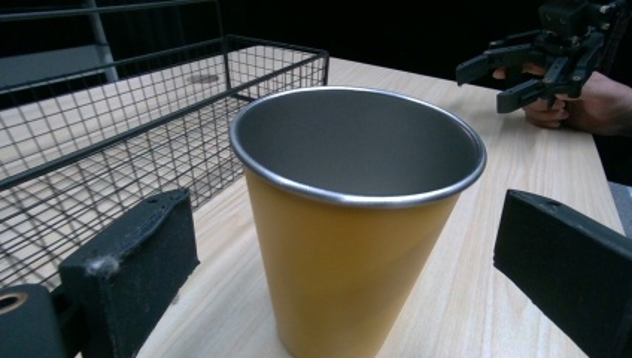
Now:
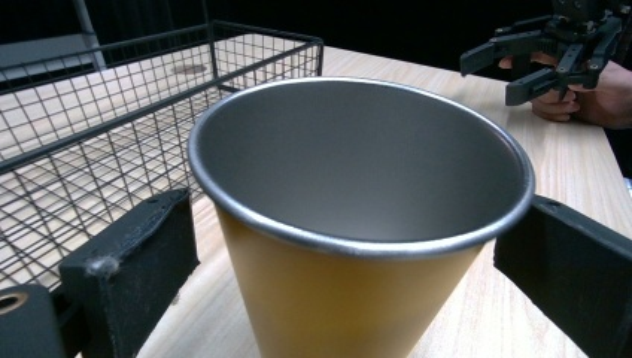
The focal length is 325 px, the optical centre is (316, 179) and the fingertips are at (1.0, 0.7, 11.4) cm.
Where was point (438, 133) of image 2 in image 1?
[422, 131]
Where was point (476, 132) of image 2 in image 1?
[449, 129]
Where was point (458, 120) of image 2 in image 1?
[436, 120]
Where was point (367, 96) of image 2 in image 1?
[366, 101]
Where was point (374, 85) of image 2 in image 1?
[372, 93]
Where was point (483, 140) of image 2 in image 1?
[455, 135]
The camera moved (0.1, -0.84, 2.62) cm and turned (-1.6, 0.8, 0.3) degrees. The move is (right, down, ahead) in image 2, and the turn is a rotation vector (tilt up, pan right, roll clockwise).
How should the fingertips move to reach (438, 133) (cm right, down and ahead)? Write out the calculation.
In image 1: (422, 131)
Lens distortion: small
Without the rotation = (422, 131) rotated by (1.6, -0.8, -0.3) degrees = (417, 121)
Parallax in x = 417 − 438 = -21 px
Pixels from centre = 417 − 316 = 101 px
Depth = (focal length × move right − pixels from centre × move ahead) / parallax = (325 × 0.1 − 101 × 2.62) / (-21) = (32.5 − 264.62) / (-21) = -232.12 / (-21) = 11.1 cm
Right of the camera = (x − centre x) × depth / focal length = (438 − 316) × 11.1 / 325 = 4.2 cm
Down from the camera = (y − centre y) × depth / focal length = (133 − 179) × 11.1 / 325 = -1.6 cm
Offset = (right, down, depth) − fingertips = (4.2, -1.6, 11.1) − (1.0, 0.7, 11.4) = (3.2, -2.3, -0.3) cm
Would the fingertips close on that exact spot? no
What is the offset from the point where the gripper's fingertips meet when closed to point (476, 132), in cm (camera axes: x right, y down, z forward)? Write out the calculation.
In image 1: (449, 129)
Lens distortion: small
Without the rotation = (449, 129) rotated by (1.6, -0.8, -0.3) degrees = (444, 119)
Parallax in x = 444 − 476 = -32 px
Pixels from centre = 444 − 316 = 128 px
Depth = (focal length × move right − pixels from centre × move ahead) / parallax = (325 × 0.1 − 128 × 2.62) / (-32) = (32.5 − 335.36) / (-32) = -302.86 / (-32) = 9.5 cm
Right of the camera = (x − centre x) × depth / focal length = (476 − 316) × 9.5 / 325 = 4.7 cm
Down from the camera = (y − centre y) × depth / focal length = (132 − 179) × 9.5 / 325 = -1.4 cm
Offset = (right, down, depth) − fingertips = (4.7, -1.4, 9.5) − (1.0, 0.7, 11.4) = (3.7, -2.1, -1.9) cm
Would the fingertips close on that exact spot? no
